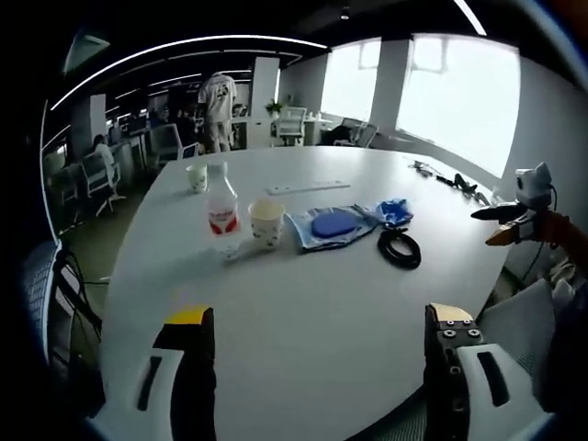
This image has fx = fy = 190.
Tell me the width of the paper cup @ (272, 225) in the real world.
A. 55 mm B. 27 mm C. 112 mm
A
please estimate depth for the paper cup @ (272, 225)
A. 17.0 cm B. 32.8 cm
B
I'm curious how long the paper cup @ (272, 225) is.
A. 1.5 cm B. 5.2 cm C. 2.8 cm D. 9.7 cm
D
